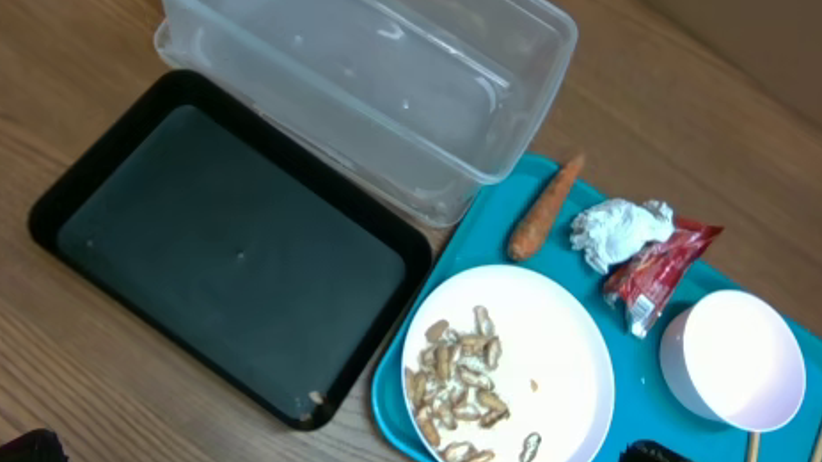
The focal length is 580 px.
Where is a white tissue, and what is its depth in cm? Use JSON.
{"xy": [616, 224], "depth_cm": 51.2}
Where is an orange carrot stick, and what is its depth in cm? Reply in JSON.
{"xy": [529, 237], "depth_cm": 50.4}
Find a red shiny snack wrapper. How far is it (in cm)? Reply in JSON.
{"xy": [645, 281], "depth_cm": 51.4}
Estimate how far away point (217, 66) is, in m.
0.49
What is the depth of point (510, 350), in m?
0.49
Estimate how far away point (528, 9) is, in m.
0.49
